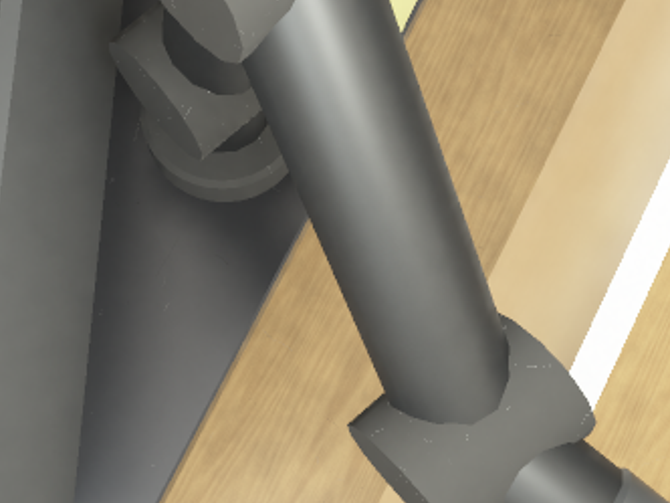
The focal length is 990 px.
[request] If I drew a straight line from the spot at 562,491 to the spot at 55,441, how long would it be, in centimeters?
[reply] It's about 28.5 cm.
[request] If I drew a straight line from the spot at 222,128 to the spot at 622,425, how long would it be, in centimeters?
[reply] It's about 101.9 cm.
[request] If I drew a straight line from the spot at 25,437 to the spot at 27,59, how long would it be, in centimeters?
[reply] It's about 18.8 cm.
[request] How far from the camera would you say the spot at 27,59 is, in centimeters?
[reply] I'd estimate 47.8 cm.
[request] Can you tell if the spot at 562,491 is more than 20 cm away from the camera? Write 1 for yes and 0 for no.
[reply] 1
